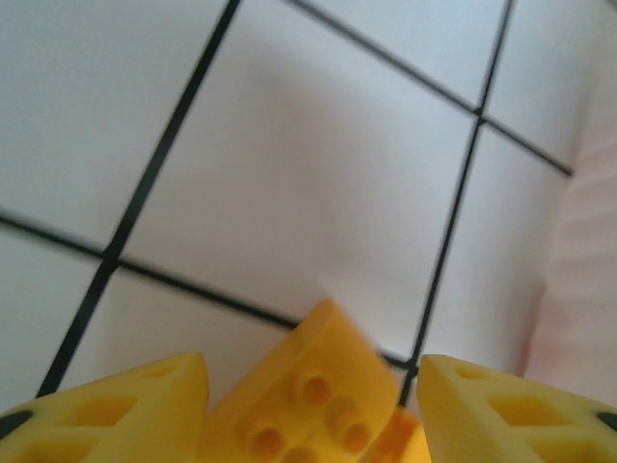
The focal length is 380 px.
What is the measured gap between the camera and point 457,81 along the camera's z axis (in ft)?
0.48

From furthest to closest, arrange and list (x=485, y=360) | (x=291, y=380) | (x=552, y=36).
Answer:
(x=552, y=36) > (x=485, y=360) > (x=291, y=380)

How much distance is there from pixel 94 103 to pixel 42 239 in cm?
3.9

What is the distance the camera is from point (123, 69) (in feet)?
0.35

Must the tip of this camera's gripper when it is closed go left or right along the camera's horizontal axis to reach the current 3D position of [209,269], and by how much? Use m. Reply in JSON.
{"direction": "left", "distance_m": 0.029}

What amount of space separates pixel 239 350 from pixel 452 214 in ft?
0.29

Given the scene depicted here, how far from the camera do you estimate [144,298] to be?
0.10 metres

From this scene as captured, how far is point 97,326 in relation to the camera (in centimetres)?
9.7

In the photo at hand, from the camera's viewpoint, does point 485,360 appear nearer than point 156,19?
No

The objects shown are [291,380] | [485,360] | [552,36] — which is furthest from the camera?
[552,36]

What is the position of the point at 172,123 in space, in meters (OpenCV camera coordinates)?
(-0.039, -0.032, 0.109)

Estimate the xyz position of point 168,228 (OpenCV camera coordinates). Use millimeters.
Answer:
(-38, -2, 106)

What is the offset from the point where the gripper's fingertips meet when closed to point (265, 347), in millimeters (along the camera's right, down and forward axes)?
(-13, -1, 18)

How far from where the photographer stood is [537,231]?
0.15 meters

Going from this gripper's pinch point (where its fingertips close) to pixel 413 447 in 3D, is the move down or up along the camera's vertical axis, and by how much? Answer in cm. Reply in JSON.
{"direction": "down", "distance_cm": 2.7}

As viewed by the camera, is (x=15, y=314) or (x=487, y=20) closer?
(x=15, y=314)

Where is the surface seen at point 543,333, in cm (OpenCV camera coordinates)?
(8.7, 3.7, 13.9)

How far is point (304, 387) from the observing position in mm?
91

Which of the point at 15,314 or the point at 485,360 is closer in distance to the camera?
the point at 15,314

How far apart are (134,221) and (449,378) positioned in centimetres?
8.6

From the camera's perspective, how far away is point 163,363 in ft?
0.27

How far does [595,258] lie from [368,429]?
0.10 meters

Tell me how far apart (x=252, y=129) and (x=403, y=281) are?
70mm

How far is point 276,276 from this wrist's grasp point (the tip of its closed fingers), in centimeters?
3.2

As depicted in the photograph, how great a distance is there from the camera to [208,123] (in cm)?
11.3

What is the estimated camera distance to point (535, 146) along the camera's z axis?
159mm
